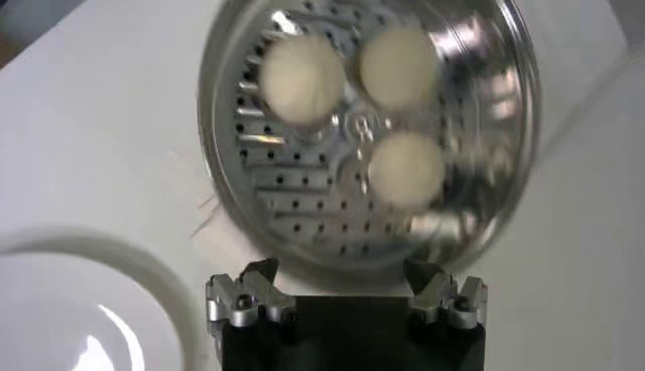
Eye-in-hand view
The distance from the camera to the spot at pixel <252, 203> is 30.7 centimetres.
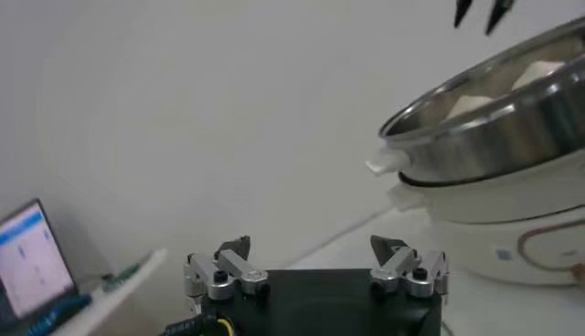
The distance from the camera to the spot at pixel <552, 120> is 25.7 centimetres.
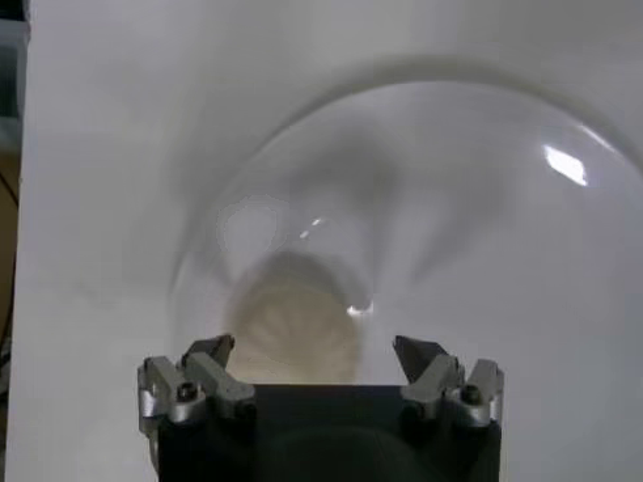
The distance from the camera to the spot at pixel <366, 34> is 26.6 centimetres.
